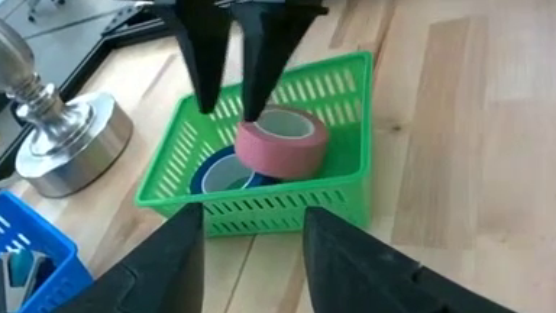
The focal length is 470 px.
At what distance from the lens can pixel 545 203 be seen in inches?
10.23

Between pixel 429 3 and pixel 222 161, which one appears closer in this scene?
pixel 222 161

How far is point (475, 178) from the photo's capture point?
0.935 ft

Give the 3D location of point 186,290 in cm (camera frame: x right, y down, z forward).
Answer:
(-1.6, 2.3, 7.9)

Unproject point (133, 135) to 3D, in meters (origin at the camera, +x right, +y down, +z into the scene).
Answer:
(-0.149, -0.022, 0.469)

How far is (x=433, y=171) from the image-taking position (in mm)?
300

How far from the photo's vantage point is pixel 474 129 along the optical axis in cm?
31.0

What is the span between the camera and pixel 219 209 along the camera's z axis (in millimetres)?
286

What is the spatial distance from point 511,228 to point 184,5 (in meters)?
0.221

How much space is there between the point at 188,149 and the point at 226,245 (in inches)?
3.47

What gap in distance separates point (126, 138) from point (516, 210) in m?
0.347

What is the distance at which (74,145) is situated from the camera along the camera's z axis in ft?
1.420

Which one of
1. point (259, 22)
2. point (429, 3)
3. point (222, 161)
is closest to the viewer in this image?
point (259, 22)

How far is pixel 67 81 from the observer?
594mm

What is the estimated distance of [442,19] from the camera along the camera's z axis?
40.3 centimetres

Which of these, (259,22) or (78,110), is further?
(78,110)

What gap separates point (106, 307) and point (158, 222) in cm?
31.3

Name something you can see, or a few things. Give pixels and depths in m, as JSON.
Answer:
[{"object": "pink tape roll", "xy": [280, 144], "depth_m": 0.288}]
